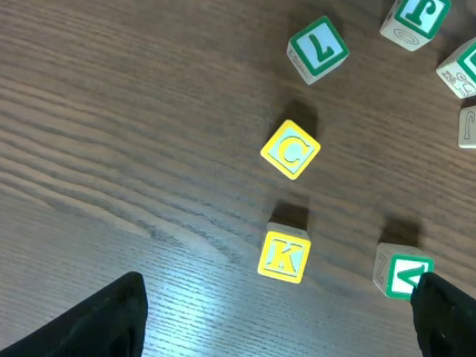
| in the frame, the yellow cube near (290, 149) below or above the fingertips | Above |
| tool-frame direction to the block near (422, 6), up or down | Up |
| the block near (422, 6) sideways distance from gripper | Right by 96 mm |
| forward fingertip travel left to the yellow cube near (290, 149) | 148 mm |
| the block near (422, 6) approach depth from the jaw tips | 190 mm |
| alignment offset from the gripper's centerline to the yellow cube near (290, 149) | Right by 9 mm, down by 23 mm |
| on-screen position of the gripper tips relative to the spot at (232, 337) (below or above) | Above |
